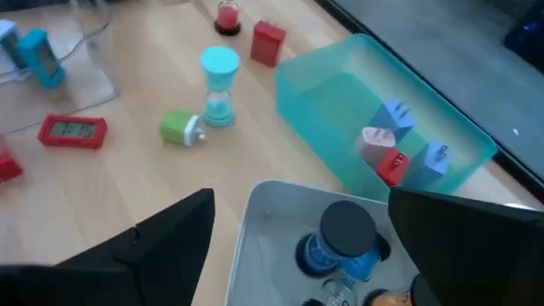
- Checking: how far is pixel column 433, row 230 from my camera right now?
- 3.2 inches
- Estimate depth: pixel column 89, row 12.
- 19.0 inches
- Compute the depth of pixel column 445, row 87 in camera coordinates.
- 75.8 inches
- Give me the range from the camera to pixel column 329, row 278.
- 12.3 inches
